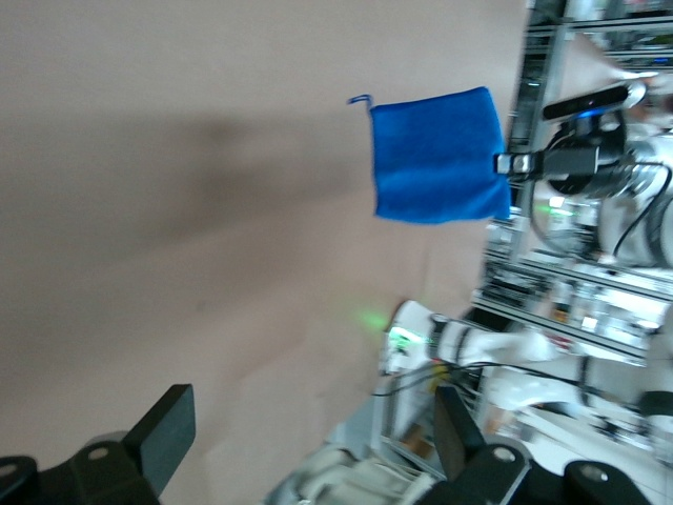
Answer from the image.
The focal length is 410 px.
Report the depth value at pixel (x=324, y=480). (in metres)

1.09 metres.

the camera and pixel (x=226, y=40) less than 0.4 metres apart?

No.

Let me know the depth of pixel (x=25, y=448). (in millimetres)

471 millimetres.

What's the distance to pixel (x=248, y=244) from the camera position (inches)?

26 inches.

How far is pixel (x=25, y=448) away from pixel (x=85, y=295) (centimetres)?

19 centimetres.

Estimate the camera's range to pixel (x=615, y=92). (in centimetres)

49 centimetres.

